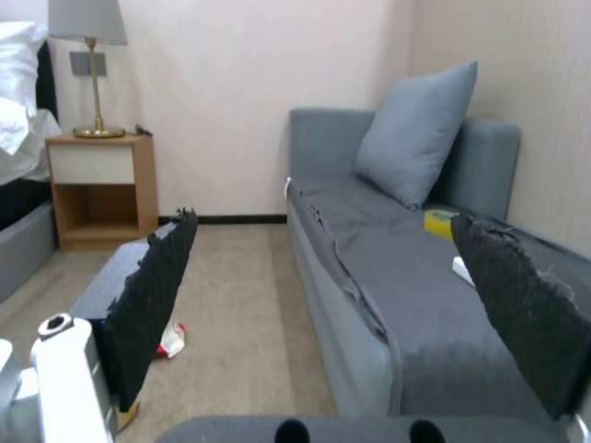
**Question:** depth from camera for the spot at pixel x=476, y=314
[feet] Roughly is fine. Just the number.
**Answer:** 2

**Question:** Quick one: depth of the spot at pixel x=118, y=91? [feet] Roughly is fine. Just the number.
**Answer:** 6

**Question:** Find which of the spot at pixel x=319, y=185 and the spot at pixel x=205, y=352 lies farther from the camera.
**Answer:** spot at pixel x=319, y=185

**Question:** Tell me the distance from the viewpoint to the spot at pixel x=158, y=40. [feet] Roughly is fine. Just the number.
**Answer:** 6

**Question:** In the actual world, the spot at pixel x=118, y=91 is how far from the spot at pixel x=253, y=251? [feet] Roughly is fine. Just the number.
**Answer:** 3

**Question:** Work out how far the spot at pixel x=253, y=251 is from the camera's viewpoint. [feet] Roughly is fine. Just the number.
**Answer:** 6

